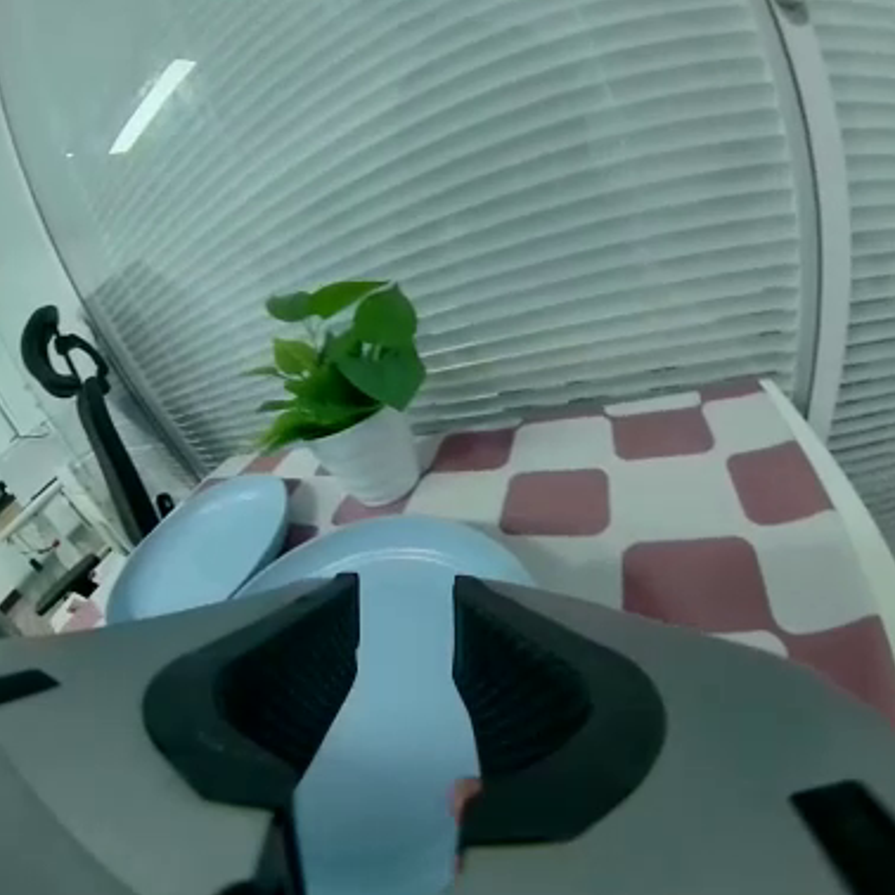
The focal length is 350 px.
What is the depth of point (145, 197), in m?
0.419
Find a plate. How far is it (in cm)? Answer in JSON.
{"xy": [221, 536], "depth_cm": 39.0}
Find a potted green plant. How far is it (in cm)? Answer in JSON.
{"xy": [353, 377], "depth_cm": 23.3}
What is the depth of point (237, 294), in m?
0.462
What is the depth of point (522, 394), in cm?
38.7
